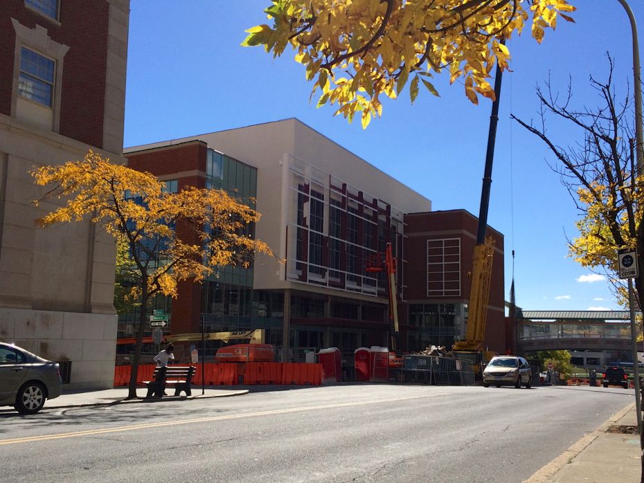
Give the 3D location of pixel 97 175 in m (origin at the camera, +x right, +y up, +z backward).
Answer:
(-6.36, 1.88, -18.89)

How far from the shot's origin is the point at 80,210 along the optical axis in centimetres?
1933

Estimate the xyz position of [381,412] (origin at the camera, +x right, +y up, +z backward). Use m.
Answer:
(1.36, -3.88, -15.13)

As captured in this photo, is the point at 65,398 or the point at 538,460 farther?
the point at 65,398

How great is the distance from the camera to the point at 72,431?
34.7 ft

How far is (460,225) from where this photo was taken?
63.6m

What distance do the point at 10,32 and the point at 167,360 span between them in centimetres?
1143

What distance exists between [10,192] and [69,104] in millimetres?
3950

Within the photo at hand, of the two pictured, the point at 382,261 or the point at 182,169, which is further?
the point at 382,261

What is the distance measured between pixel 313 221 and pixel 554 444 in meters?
39.5

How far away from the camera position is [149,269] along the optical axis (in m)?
42.1

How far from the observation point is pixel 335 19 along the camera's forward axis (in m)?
4.25

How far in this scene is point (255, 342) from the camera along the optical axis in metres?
35.7

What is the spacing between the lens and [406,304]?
211 ft

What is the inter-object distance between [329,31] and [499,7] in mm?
1307

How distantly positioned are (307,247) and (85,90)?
26.7 metres

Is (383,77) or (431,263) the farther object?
(431,263)

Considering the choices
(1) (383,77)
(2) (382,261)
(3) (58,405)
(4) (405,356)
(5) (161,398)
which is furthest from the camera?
(2) (382,261)

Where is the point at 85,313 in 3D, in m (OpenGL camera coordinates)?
(-8.02, -2.43, -22.58)

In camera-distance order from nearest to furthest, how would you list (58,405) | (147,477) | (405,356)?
(147,477) < (58,405) < (405,356)

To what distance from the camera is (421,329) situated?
63531 mm

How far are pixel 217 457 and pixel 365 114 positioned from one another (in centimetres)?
515

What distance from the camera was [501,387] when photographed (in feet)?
108
